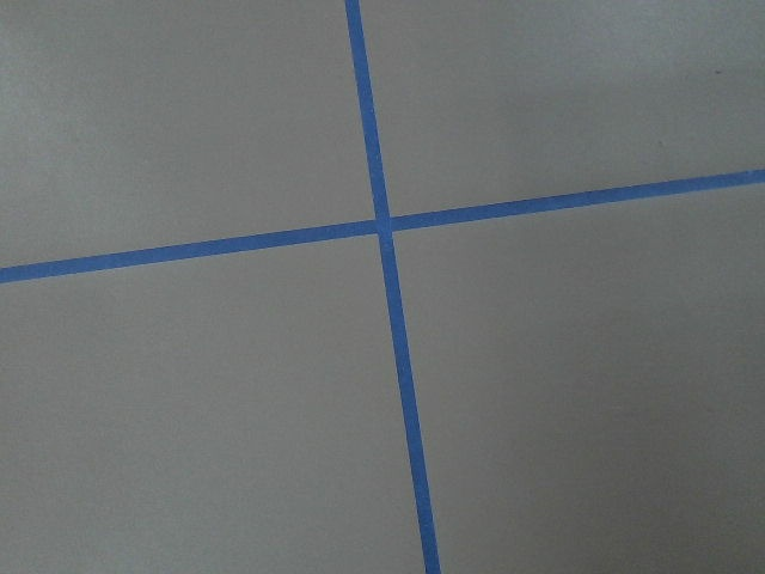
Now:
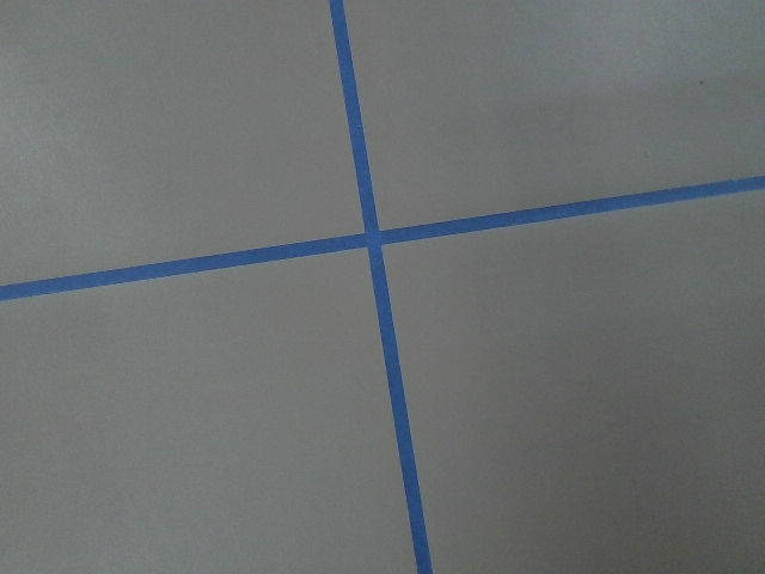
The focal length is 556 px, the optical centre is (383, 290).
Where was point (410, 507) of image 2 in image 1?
[417, 496]
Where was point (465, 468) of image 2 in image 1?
[473, 457]
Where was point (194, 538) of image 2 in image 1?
[199, 524]
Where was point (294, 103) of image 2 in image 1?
[306, 87]
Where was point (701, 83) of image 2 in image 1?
[717, 72]
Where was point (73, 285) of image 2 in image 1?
[80, 267]
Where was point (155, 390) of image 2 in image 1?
[162, 374]
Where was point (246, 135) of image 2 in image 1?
[257, 119]
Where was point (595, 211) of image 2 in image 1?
[609, 200]
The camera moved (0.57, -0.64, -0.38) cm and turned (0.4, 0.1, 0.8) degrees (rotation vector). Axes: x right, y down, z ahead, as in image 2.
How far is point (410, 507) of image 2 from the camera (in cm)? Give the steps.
Same point in image 1: (417, 496)
Lens distortion: small
With the camera's turn undone = (417, 496) rotated by (-0.4, -0.1, -0.8) degrees = (419, 500)
Parallax in x = 419 − 410 = 9 px, too small to triangulate
Estimated depth ≈ 37.1 cm
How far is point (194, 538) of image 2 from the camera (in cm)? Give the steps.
Same point in image 1: (199, 524)
Lens distortion: small
With the camera's turn undone = (199, 524) rotated by (-0.4, -0.1, -0.8) degrees = (201, 531)
Parallax in x = 201 − 194 = 7 px, too small to triangulate
Estimated depth ≈ 36.4 cm
